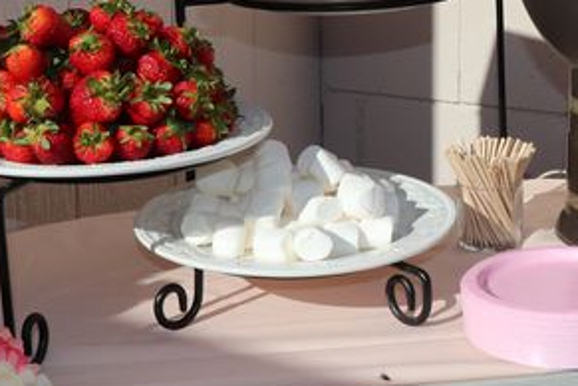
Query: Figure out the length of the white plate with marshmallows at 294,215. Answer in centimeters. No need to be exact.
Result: about 28 centimeters
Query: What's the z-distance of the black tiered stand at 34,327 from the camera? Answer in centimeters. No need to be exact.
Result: about 165 centimeters
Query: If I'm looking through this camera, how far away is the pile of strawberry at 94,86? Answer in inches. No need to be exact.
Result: about 60 inches
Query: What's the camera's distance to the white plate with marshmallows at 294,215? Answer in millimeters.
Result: about 1695 millimeters
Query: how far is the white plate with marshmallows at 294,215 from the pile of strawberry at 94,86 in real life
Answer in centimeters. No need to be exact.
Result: about 24 centimeters
